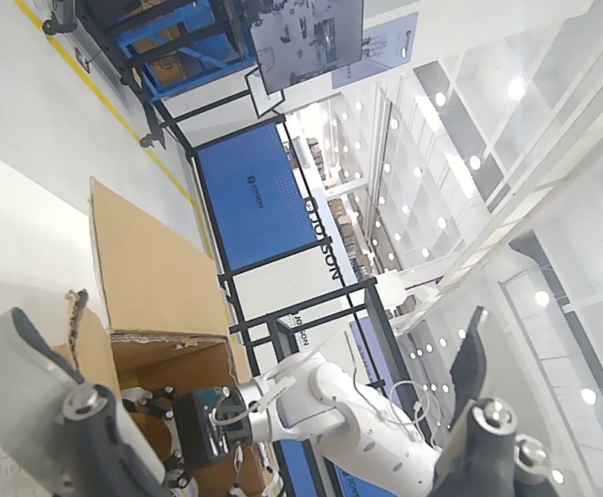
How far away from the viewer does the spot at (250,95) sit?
Relative to the camera, the spot at (250,95) sits at a depth of 354 centimetres.
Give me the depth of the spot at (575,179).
Along the camera's viewing axis, the spot at (575,179) is 460 centimetres out.
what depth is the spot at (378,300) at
Seen from the camera, the spot at (378,300) lies at a depth of 111 centimetres.
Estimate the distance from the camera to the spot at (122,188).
Measured from the camera, the spot at (122,188) is 227 centimetres away.
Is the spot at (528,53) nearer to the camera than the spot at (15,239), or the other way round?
Comparing the spot at (15,239) with the spot at (528,53), the nearer to the camera is the spot at (15,239).
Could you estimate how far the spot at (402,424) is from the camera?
The z-distance from the camera to the spot at (402,424) is 44 centimetres.
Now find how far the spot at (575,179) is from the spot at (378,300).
The spot at (575,179) lies at a distance from the spot at (378,300) of about 483 centimetres.
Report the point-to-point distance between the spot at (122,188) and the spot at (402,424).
A string stretched from the spot at (122,188) to the spot at (402,424) would measure 227 centimetres.
